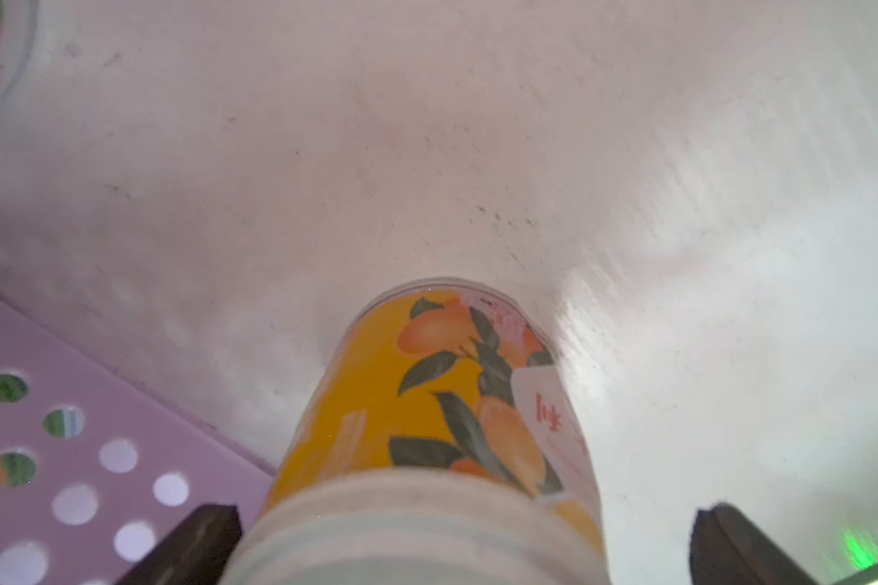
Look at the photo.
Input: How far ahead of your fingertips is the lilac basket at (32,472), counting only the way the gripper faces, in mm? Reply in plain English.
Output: Along the gripper's pointing direction, the lilac basket at (32,472) lies ahead of the fingertips by 16 mm.
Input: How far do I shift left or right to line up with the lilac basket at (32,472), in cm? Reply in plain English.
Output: The side offset from the fingertips to the lilac basket at (32,472) works out to 9.7 cm to the left.
